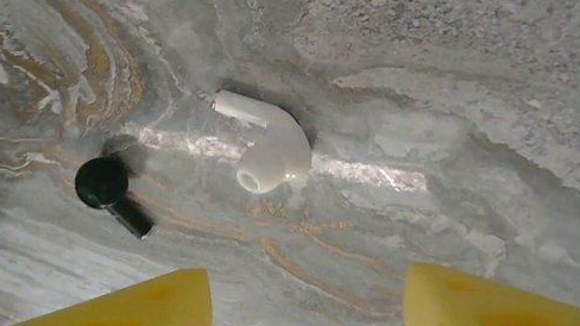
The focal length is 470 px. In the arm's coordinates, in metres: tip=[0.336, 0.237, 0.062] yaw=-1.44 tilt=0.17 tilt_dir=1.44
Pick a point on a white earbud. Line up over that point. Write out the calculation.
White earbud: pixel (266, 140)
Where the gripper would land: (331, 170)
Error right in the picture ~ -0.016 m
Error up in the picture ~ 0.014 m
Picture right, in the arm's axes = (cos(yaw), sin(yaw)) = (cos(-1.44), sin(-1.44)) = (0.130, -0.991)
Picture up, in the arm's axes = (-sin(yaw), cos(yaw)) = (0.991, 0.130)
Move = error right * picture right + error up * picture up = -0.016 * (0.130, -0.991) + 0.014 * (0.991, 0.130) = (0.012, 0.018) m
Target = tip + move = (0.336, 0.237) + (0.012, 0.018) = (0.348, 0.255) m
Length of the move = sqrt(0.012**2 + 0.018**2) = 0.022 m
Lined up before the move (within 0.02 m)? 0.022 >= 0.02, so no
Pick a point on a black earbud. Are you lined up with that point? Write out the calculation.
Black earbud: pixel (112, 189)
Where the gripper would land: (331, 170)
Error right in the picture ~ -0.065 m
Error up in the picture ~ -0.006 m
Picture right, in the arm's axes = (cos(yaw), sin(yaw)) = (cos(-1.44), sin(-1.44)) = (0.130, -0.991)
Picture up, in the arm's axes = (-sin(yaw), cos(yaw)) = (0.991, 0.130)
Move = error right * picture right + error up * picture up = -0.065 * (0.130, -0.991) + (-0.006) * (0.991, 0.130) = (-0.014, 0.064) m
Target = tip + move = (0.336, 0.237) + (-0.014, 0.064) = (0.322, 0.301) m
Length of the move = sqrt((-0.014)**2 + 0.064**2) = 0.066 m
Lined up (within 0.02 m)? 0.066 >= 0.02, so no
